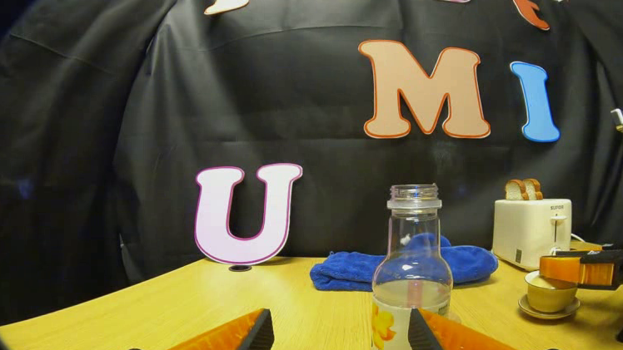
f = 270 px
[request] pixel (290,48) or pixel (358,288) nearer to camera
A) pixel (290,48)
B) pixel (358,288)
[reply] B
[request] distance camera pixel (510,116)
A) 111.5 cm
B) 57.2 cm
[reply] B
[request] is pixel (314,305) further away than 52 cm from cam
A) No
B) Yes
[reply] A
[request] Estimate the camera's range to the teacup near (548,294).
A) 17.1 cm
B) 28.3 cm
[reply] A
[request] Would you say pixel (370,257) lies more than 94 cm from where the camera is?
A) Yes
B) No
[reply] B
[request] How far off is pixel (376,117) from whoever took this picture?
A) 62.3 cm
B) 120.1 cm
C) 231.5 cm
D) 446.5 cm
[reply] A
